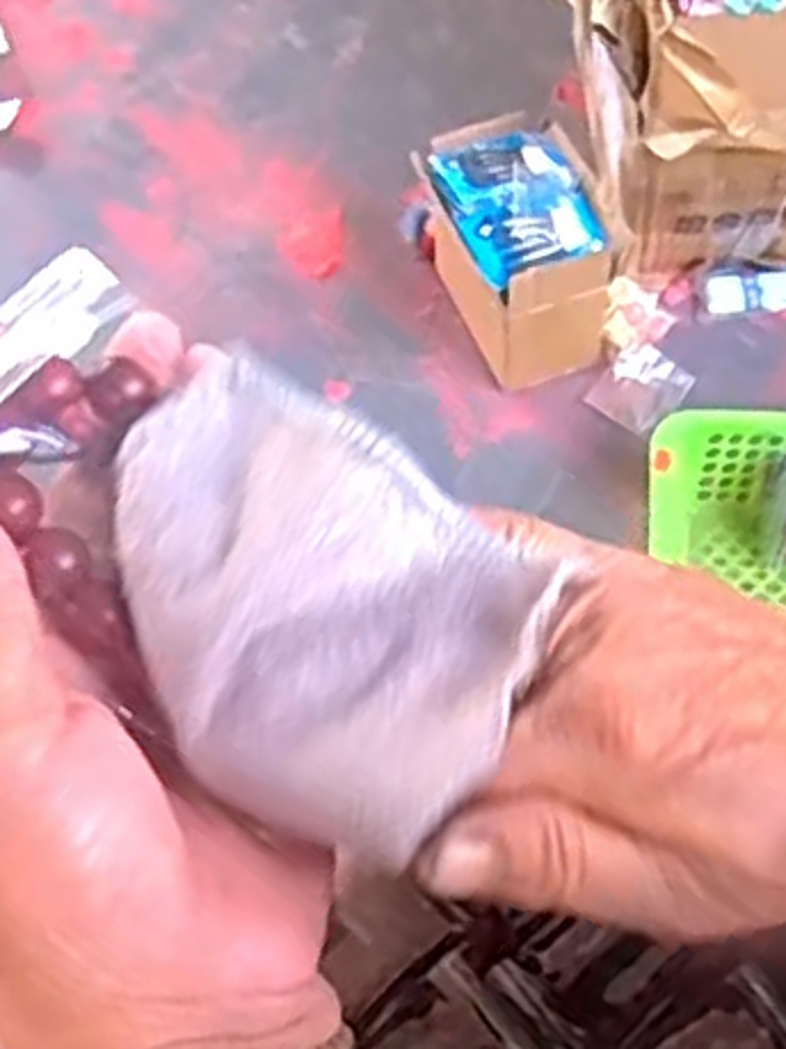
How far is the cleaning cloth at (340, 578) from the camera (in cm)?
26.0
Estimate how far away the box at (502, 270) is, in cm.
94.6
